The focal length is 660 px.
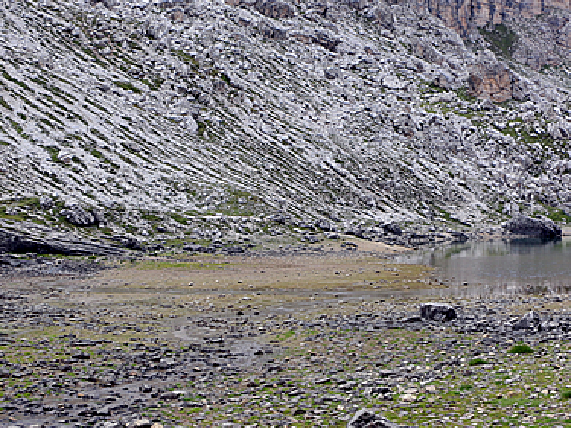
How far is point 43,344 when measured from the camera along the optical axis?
33.5 metres

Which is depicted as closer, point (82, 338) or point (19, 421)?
point (19, 421)

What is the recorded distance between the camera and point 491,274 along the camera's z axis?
72204mm

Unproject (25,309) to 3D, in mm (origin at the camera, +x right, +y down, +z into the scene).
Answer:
(-18158, 6763, 46036)

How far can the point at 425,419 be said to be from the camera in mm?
20200

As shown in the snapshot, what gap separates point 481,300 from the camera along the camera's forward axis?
1992 inches

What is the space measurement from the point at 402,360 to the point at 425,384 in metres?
4.67

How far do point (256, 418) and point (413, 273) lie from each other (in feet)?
177

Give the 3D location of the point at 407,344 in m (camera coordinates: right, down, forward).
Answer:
(6.06, 6.57, 32.84)

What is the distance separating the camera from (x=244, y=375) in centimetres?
2754

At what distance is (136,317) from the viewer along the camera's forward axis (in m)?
43.4

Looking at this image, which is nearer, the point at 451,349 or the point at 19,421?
the point at 19,421

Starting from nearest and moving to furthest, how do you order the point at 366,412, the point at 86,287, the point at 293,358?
the point at 366,412, the point at 293,358, the point at 86,287

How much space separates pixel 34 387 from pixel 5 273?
164 feet

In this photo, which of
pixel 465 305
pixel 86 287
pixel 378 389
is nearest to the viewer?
pixel 378 389

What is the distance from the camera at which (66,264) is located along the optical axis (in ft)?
261

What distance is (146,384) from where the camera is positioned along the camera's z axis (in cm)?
2606

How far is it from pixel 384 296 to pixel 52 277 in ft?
113

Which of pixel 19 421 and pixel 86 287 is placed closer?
pixel 19 421

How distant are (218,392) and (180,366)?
16.6 feet

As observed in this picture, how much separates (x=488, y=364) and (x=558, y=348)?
4647 mm

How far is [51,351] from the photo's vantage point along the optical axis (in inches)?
1264

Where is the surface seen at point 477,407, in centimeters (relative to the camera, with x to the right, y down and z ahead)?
(618, 626, 2121)
